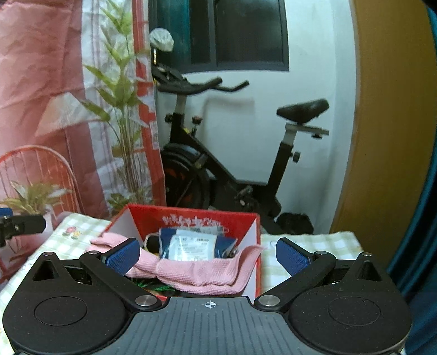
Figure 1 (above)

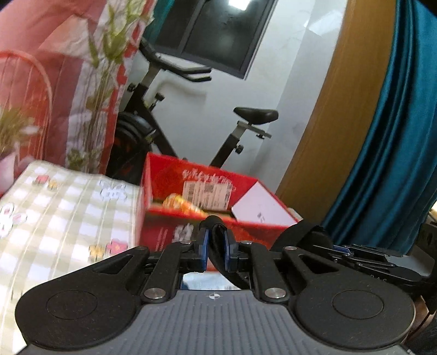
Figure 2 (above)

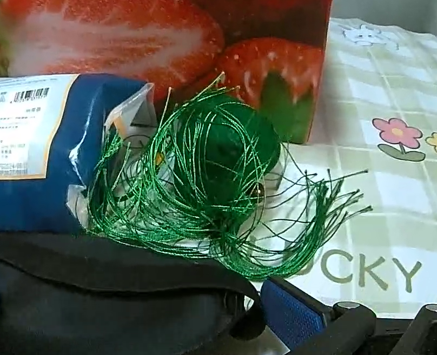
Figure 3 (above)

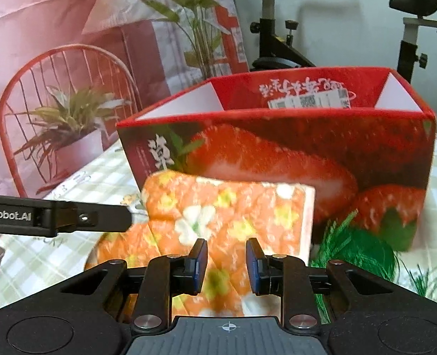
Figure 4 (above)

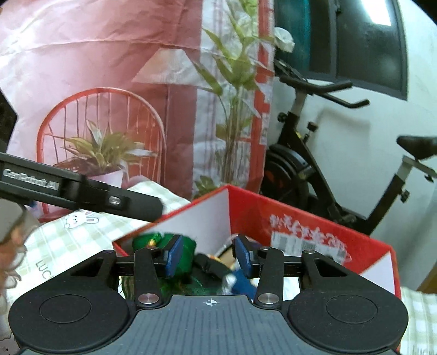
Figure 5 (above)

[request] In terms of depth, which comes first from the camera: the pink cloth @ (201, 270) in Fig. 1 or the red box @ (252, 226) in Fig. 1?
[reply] pink cloth
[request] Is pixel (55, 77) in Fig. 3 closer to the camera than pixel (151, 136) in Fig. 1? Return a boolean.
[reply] True
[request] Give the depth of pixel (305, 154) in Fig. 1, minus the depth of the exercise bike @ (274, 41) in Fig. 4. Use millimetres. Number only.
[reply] 181
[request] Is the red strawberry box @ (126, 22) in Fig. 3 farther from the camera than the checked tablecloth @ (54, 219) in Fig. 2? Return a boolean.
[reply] False
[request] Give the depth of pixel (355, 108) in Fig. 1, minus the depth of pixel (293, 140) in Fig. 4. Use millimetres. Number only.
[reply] 326
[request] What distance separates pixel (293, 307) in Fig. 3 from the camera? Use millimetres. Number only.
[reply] 112
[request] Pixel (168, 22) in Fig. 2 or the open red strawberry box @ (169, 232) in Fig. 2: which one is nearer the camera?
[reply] open red strawberry box @ (169, 232) in Fig. 2
